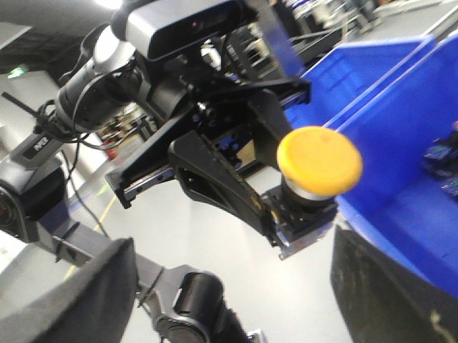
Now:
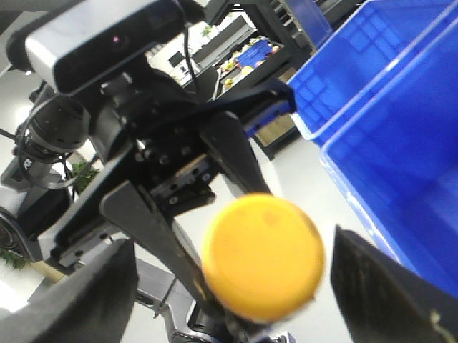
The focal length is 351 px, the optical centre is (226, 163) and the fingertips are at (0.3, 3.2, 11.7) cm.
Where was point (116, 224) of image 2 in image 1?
[183, 160]
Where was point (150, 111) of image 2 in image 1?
[210, 82]
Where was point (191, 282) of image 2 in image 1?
[249, 198]
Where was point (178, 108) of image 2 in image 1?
[227, 84]
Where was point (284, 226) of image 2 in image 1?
[334, 142]
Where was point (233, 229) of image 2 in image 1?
[300, 143]
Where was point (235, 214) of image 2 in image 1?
[299, 134]
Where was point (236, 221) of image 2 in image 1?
[302, 138]
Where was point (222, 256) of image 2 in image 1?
[296, 157]
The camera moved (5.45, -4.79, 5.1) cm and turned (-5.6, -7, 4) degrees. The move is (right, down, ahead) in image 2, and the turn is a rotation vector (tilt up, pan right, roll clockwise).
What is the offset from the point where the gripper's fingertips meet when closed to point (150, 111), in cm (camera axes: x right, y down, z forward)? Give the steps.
In image 1: (210, 82)
Lens distortion: small
Without the rotation = (210, 82) rotated by (5.6, 7, -4) degrees = (246, 45)
Shift in x = 246 − 150 = 96 px
Pixels from centre = 246 − 226 = 20 px
Depth = (focal length × move right − pixels from centre × move ahead) ÷ shift = (351 × 5.45 − 20 × 5.1) ÷ 96 = (1912.95 − 102) ÷ 96 = 1810.95 ÷ 96 = 18.9 cm
Right of the camera = (x − centre x) × depth ÷ focal length = (150 − 226) × 18.9 ÷ 351 = -4.1 cm
Down from the camera = (y − centre y) × depth ÷ focal length = (111 − 163) × 18.9 ÷ 351 = -2.8 cm
From the fingertips = (right, down, depth) − fingertips = (-4.1, -2.8, 18.9) − (0.3, 3.2, 11.7) = (-4.4, -6.0, 7.2) cm
If I closed now, would that point be between the fingertips? no
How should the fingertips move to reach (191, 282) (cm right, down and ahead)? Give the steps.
In image 1: (249, 198)
Lens distortion: small
Without the rotation = (249, 198) rotated by (5.6, 7, -4) degrees = (294, 161)
Shift in y = 161 − 282 = -121 px
Pixels from centre = 161 − 163 = -2 px
Depth = (focal length × move down − pixels from centre × move ahead) ÷ shift = (351 × (-4.79) − (-2) × 5.1) ÷ (-121) = (-1681.29 − (-10.2)) ÷ (-121) = -1671.09 ÷ (-121) = 13.8 cm
Right of the camera = (x − centre x) × depth ÷ focal length = (191 − 226) × 13.8 ÷ 351 = -1.4 cm
Down from the camera = (y − centre y) × depth ÷ focal length = (282 − 163) × 13.8 ÷ 351 = 4.7 cm
From the fingertips = (right, down, depth) − fingertips = (-1.4, 4.7, 13.8) − (0.3, 3.2, 11.7) = (-1.7, 1.5, 2.1) cm
If I closed now, would that point be between the fingertips? no
